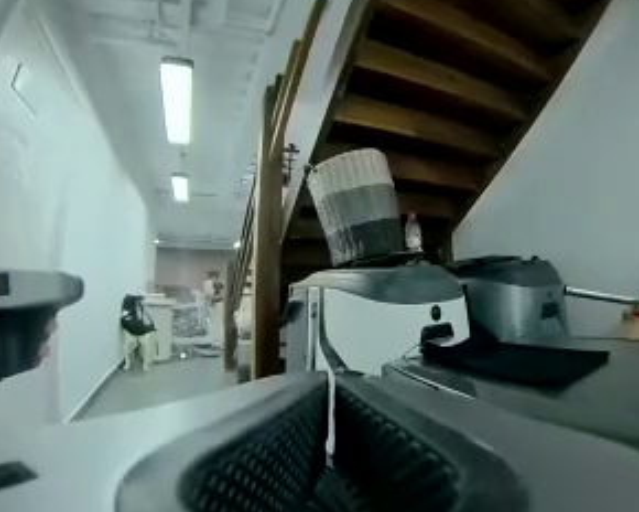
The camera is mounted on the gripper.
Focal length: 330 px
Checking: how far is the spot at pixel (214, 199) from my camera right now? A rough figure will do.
406 cm
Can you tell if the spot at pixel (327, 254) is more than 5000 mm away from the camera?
no
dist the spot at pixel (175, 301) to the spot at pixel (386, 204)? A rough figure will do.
357 cm
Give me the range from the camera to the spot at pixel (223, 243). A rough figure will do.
426 cm
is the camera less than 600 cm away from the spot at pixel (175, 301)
yes
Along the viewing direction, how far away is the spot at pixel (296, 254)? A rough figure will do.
216 cm
